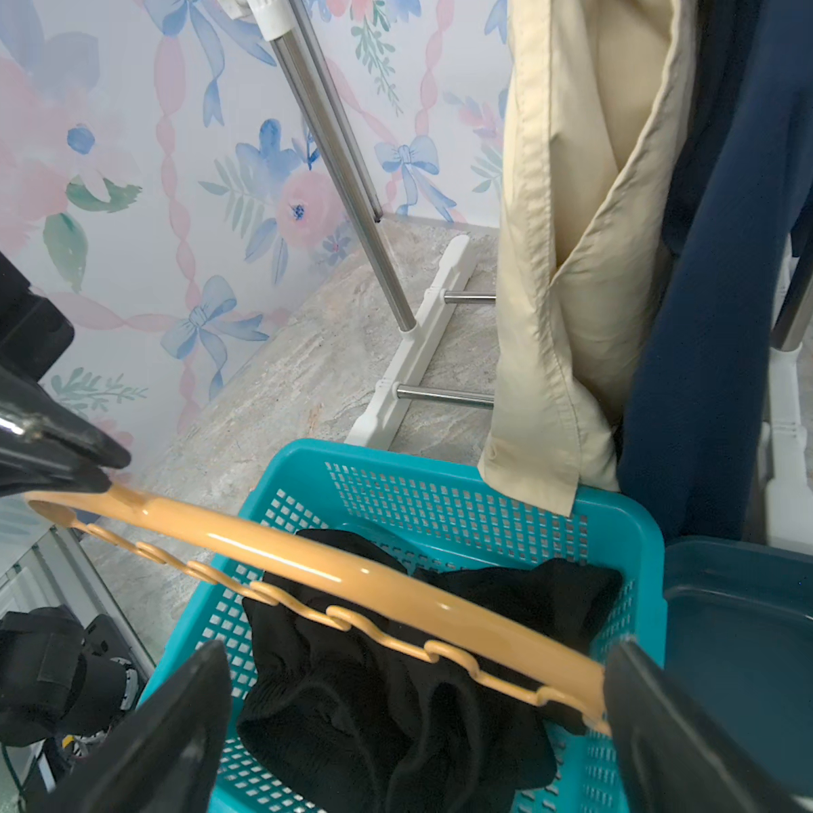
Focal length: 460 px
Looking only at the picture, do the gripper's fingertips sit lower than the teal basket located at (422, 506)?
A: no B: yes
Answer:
B
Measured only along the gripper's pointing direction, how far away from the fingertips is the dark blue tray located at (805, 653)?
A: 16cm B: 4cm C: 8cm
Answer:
A
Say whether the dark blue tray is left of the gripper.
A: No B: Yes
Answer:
A
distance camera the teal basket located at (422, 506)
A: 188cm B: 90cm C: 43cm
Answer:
C
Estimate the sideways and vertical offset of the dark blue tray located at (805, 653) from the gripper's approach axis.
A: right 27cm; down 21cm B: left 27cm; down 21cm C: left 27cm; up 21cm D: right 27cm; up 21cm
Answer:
A
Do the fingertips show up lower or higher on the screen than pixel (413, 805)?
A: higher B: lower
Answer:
A
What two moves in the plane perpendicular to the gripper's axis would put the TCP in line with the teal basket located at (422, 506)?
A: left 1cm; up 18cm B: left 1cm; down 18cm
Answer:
B
